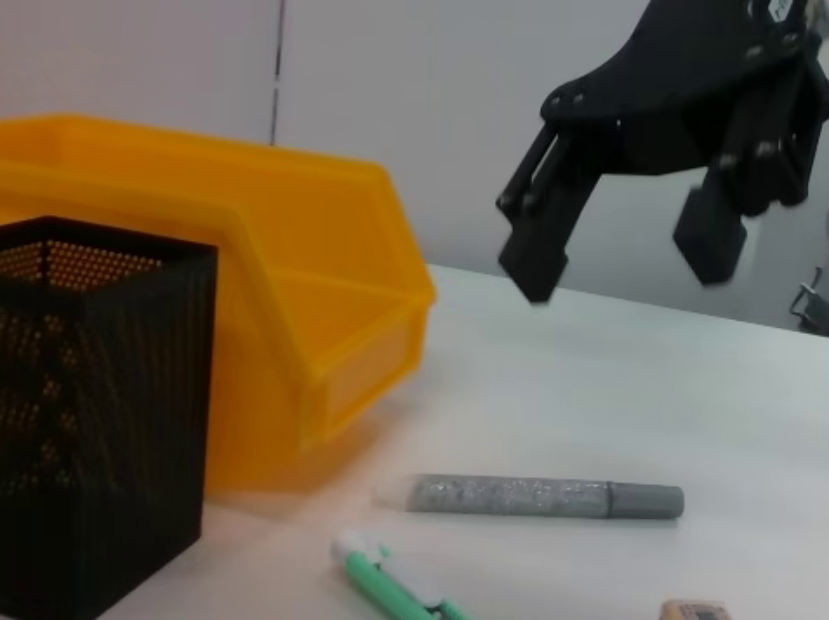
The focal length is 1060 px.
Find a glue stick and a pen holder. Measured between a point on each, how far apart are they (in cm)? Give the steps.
Glue stick: at (543, 497), depth ≈ 43.9 cm
Pen holder: at (73, 422), depth ≈ 31.3 cm
Offset across the image ≈ 15.2 cm
Depth offset = 43.9 - 31.3 = 12.6 cm
Straight-line distance = √(offset across the image² + depth offset²) = √(15.2² + 12.6²) = 19.7 cm
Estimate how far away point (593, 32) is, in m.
0.818
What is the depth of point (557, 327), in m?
0.706
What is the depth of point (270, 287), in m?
0.392
